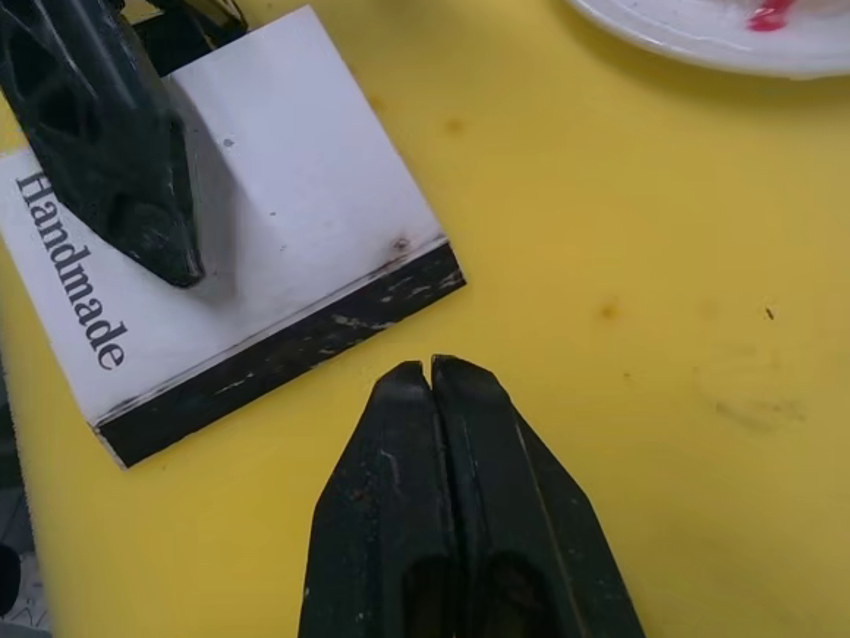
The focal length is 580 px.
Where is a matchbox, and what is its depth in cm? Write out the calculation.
Pixel: (227, 282)
Edges: (42, 323), (393, 147)
Span in the image = sqrt((393 - 42)^2 + (323 - 147)^2) = 393 px
Actual span ≈ 8.2 cm
Depth = focal length * actual span / span in the image = 580 * 8.2 / 393 = 12.1 cm
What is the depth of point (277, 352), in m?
0.12
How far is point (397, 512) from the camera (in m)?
0.06
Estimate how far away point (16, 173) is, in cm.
12.1
